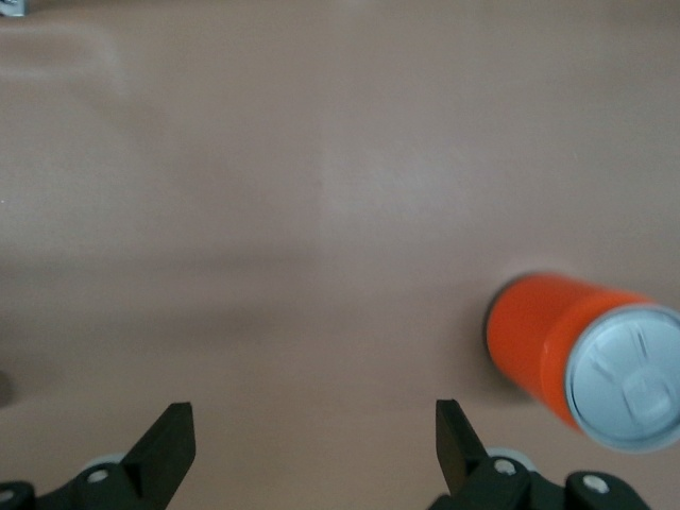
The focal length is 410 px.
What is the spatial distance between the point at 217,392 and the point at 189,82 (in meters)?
0.47

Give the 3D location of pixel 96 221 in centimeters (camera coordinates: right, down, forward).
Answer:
(-36.6, -5.2, 60.5)

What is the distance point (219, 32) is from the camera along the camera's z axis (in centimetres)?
58.7

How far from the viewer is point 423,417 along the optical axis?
666 mm

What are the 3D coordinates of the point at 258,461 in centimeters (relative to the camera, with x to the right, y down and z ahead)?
(-13.6, 33.1, 66.0)

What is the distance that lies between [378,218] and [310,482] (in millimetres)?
444

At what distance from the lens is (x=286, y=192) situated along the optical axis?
61.6 cm

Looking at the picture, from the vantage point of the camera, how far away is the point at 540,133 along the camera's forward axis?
0.63 meters

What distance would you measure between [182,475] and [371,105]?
0.56m

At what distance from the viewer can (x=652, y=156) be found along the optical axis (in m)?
0.64

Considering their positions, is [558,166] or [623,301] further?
[558,166]

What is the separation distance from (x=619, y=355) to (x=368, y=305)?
33.0cm

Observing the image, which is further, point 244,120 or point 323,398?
point 323,398

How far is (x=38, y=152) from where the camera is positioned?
59.0 cm

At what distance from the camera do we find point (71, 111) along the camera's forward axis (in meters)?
0.59

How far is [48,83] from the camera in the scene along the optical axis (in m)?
0.58
